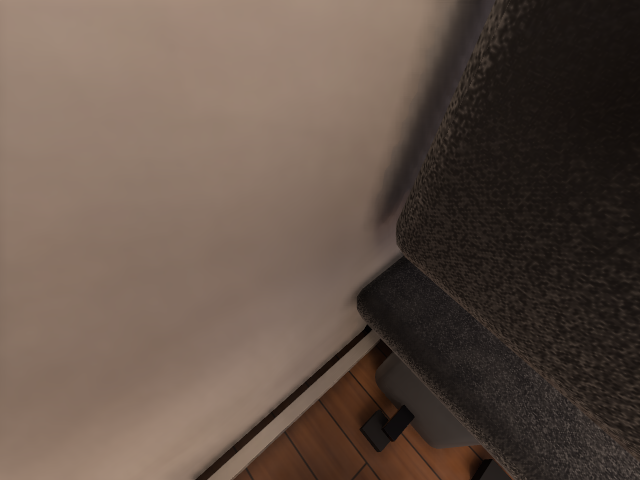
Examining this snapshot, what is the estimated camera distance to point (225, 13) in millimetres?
134

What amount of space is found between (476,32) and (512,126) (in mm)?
126

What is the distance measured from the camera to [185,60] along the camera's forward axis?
0.446 feet

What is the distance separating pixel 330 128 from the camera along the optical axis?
235mm

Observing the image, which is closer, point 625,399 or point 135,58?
point 135,58

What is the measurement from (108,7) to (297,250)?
0.826ft

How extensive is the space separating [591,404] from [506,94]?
0.295m

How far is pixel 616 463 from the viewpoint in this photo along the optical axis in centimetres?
48.8

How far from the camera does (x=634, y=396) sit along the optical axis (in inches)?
10.02

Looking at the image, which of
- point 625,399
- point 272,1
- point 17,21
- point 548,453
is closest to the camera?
point 17,21

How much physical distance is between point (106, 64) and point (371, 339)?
1.071 metres

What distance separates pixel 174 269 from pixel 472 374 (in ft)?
1.790

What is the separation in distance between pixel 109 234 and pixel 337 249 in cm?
28.5

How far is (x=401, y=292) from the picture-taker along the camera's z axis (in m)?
0.636

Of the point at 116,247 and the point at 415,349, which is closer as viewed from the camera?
the point at 116,247

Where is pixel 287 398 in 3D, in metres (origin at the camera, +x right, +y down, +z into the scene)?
(-0.107, 0.522, 1.015)

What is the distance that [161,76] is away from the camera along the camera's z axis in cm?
13.4

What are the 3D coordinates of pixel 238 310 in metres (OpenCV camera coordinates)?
(-0.089, 0.077, 0.338)

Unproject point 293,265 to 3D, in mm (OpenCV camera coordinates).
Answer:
(-31, 29, 356)

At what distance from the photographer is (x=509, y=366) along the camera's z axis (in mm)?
564

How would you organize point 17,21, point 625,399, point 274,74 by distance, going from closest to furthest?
point 17,21
point 274,74
point 625,399

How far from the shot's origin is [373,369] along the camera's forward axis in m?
1.091
